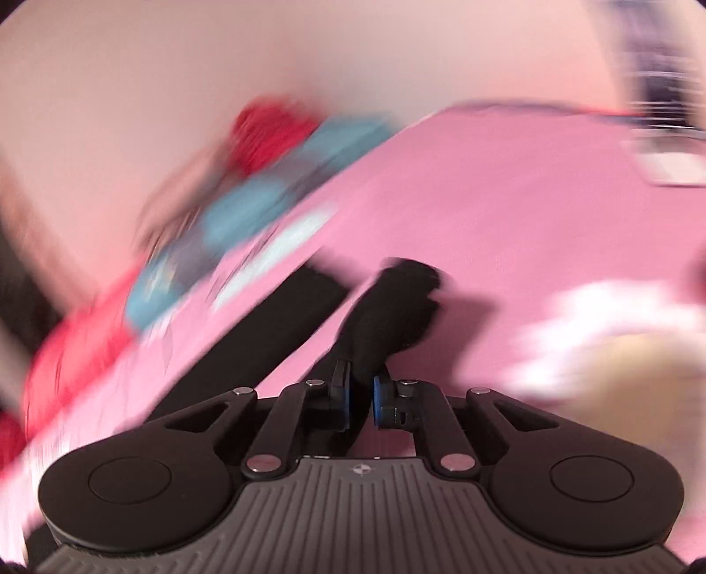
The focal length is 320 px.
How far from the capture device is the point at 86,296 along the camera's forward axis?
1278mm

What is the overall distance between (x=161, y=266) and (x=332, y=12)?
100.9 cm

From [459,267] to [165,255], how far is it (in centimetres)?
117.2

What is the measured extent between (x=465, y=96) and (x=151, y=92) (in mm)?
1330

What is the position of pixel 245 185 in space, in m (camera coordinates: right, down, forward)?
(-0.449, -0.399, 1.180)

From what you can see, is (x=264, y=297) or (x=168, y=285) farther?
(x=168, y=285)

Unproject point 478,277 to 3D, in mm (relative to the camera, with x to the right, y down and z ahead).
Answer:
(91, -8, 248)

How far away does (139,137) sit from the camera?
1124 mm

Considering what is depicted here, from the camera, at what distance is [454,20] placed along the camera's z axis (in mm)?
471

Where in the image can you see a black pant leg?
(393, 309)

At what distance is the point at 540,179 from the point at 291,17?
3.827ft

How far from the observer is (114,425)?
36.3cm

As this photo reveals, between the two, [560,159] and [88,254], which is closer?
[560,159]

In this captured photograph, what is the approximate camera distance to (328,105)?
1196mm

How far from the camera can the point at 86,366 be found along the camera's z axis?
788 millimetres

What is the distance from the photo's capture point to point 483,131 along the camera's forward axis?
416mm

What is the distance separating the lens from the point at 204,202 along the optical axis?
1.12 metres
